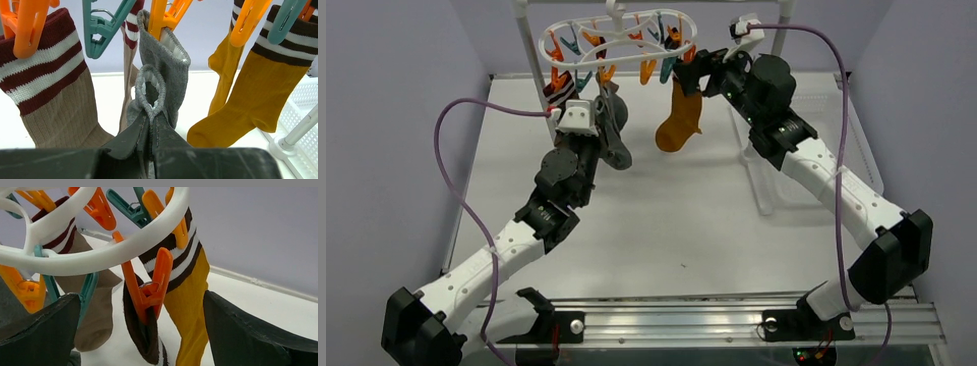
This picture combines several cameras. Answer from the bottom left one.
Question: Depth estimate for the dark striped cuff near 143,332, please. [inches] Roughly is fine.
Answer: 7 in

